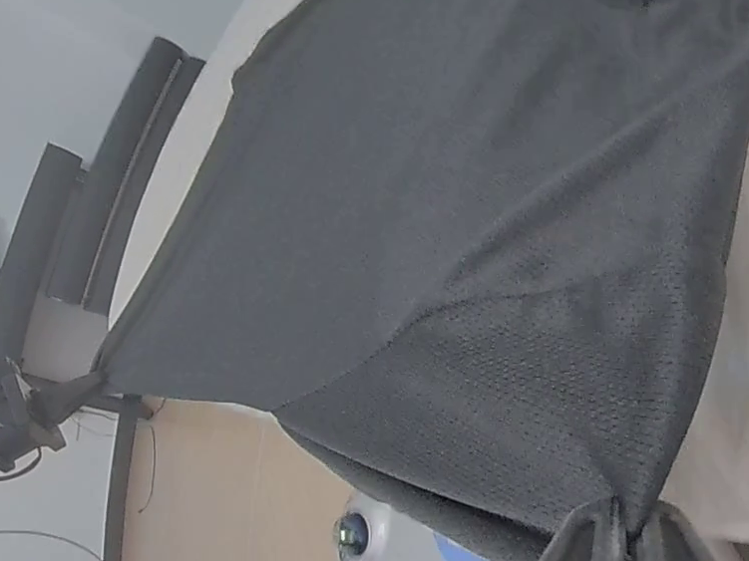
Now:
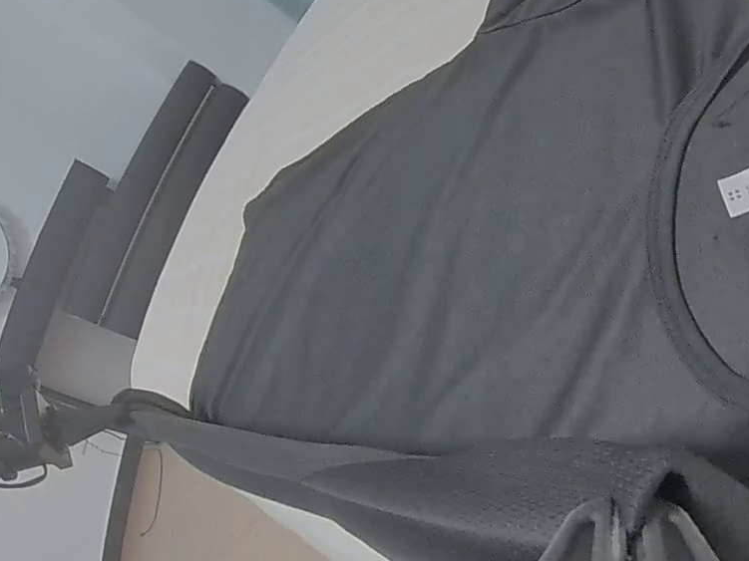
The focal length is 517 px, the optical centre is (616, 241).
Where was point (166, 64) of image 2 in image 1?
[133, 44]
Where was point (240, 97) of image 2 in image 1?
[202, 63]
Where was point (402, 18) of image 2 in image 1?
out of view
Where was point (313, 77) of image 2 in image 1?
[274, 6]
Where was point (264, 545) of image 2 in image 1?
[256, 500]
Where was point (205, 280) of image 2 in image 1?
[174, 208]
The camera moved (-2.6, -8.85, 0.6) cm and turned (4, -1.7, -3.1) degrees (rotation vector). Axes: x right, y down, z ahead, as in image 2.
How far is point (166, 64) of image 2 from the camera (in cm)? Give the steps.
Match in image 1: (133, 44)
Lens distortion: too large to triangulate
Depth ≈ 182.4 cm
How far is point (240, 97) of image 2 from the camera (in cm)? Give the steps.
Match in image 1: (202, 63)
Lens distortion: too large to triangulate
Depth ≈ 205.7 cm
